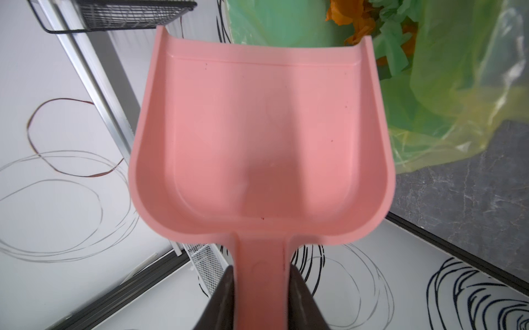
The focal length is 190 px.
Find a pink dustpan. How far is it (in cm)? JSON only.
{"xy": [261, 171], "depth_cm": 12.6}
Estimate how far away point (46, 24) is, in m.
0.207
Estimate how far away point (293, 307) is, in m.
0.063
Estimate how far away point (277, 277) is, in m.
0.071
